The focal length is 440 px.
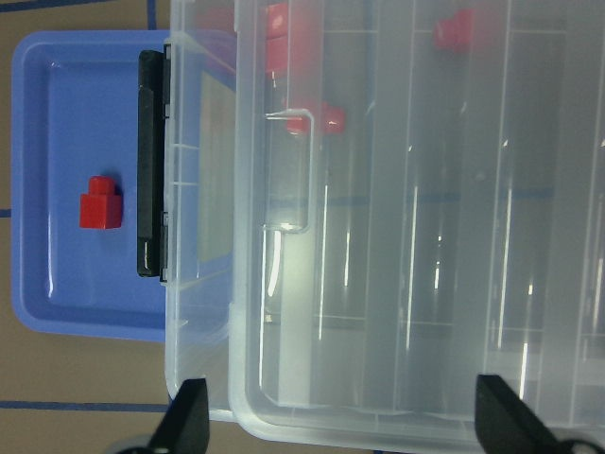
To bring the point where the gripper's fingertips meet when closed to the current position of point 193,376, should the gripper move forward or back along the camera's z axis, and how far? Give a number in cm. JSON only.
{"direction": "forward", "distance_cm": 9.7}

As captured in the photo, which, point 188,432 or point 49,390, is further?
point 49,390

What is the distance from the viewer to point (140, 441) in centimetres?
51.0

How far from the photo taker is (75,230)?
1.631 feet

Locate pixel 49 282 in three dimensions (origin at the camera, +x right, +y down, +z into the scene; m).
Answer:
(-0.295, 0.064, 0.501)

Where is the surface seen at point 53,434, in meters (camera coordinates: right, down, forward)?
(-0.300, 0.247, 0.515)

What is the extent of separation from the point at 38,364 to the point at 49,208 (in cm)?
18.3

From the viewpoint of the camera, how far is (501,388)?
0.13 m

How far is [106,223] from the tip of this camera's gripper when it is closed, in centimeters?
38.2

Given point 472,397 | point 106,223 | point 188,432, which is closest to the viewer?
point 188,432

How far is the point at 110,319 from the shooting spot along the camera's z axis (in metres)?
0.49

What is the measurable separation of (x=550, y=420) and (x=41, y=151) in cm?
53.4

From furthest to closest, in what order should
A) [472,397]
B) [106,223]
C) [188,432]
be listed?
[106,223] > [472,397] > [188,432]

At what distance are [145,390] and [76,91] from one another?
0.35 metres

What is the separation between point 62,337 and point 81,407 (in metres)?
0.09

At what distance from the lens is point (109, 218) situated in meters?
0.47

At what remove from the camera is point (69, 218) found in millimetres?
497

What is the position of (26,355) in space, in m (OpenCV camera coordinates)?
(-0.326, 0.151, 0.508)

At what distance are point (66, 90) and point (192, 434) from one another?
1.574 ft

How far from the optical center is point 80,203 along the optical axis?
460 millimetres

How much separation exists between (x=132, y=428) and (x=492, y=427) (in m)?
0.49

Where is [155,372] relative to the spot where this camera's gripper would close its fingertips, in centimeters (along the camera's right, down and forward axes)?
(-18.6, 10.9, 34.2)

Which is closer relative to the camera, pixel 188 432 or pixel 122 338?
pixel 188 432

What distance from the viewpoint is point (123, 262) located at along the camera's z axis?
497 millimetres

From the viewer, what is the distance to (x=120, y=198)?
0.48 meters

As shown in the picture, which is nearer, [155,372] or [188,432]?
[188,432]

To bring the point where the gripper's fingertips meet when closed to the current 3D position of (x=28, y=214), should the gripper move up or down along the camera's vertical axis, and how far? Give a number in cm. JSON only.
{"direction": "up", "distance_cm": 7.2}
